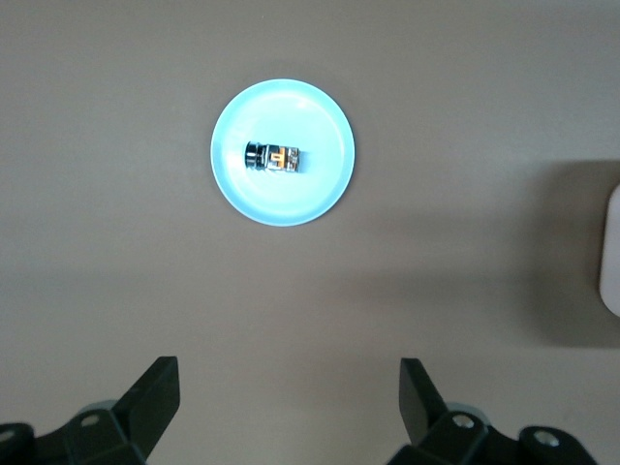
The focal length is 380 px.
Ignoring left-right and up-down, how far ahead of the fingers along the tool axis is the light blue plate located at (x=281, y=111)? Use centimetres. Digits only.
34.1
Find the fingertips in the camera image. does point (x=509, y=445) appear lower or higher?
lower
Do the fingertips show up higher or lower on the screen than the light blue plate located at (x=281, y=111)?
lower
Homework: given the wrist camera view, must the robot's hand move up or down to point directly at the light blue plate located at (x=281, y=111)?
up
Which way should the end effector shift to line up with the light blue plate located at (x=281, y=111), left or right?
left
